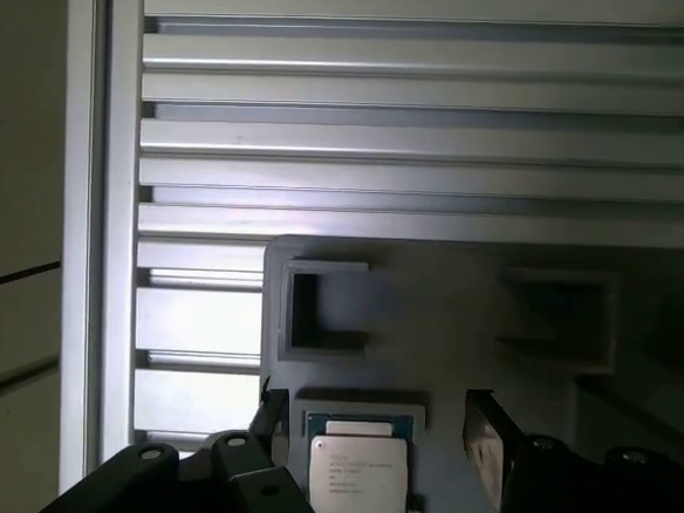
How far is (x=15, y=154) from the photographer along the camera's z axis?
1.047 meters

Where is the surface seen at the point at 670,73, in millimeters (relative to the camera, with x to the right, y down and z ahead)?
(150, -84, 210)

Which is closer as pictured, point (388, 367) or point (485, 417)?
point (485, 417)

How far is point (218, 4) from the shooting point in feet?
0.714

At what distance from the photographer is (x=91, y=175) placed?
22.0cm

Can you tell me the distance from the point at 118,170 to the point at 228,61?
74 mm

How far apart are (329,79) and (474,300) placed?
4.81 inches

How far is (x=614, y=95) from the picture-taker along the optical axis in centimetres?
21.1

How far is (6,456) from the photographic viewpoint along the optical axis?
1.076 meters

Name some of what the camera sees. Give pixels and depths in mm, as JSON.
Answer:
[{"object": "chip", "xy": [357, 472], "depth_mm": 197}]

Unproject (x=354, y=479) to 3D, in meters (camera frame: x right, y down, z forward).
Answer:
(0.005, 0.096, 0.197)

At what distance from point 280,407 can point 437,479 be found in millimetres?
113

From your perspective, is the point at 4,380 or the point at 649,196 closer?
the point at 649,196

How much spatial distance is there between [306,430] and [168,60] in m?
0.183

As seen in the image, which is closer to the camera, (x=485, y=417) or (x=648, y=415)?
(x=485, y=417)

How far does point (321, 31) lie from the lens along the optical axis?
216 millimetres

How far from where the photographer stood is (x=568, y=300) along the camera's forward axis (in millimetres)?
202

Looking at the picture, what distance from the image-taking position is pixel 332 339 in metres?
0.203
